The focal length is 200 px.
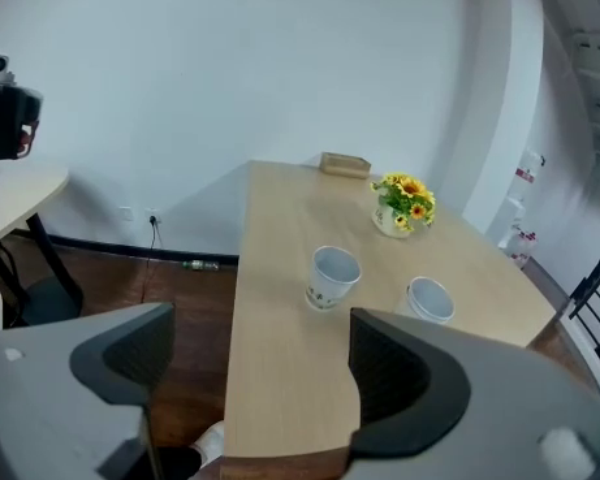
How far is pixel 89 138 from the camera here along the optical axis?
0.587 meters

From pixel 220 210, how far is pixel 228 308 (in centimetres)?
58.0

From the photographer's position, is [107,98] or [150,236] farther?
[150,236]

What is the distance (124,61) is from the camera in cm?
44.3

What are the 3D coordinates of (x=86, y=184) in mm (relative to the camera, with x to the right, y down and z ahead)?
(-1277, -308, 726)

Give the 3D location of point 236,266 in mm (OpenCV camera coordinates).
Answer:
(-437, 189, 1322)

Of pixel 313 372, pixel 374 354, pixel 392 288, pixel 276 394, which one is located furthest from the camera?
pixel 392 288

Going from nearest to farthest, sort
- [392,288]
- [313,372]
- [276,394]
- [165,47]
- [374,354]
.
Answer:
[374,354]
[276,394]
[313,372]
[392,288]
[165,47]

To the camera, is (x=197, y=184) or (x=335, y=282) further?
(x=197, y=184)

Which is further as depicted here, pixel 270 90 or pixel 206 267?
pixel 206 267

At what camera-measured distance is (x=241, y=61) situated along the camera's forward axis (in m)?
0.618

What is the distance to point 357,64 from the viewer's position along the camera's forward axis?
2.363 feet

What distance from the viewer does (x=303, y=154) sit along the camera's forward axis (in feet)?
3.119

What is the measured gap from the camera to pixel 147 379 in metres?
0.055

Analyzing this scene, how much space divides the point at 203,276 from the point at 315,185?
0.931 meters

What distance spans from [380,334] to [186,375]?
1036mm

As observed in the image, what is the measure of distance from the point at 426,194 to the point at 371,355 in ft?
1.775

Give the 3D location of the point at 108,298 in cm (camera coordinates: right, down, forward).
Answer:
(-112.3, 40.5, 83.6)

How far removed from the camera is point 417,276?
452 mm

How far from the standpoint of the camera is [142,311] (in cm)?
6.1

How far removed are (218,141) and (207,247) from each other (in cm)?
69.8

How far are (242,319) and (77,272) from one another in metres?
1.552

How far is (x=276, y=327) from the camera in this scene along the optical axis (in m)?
0.285
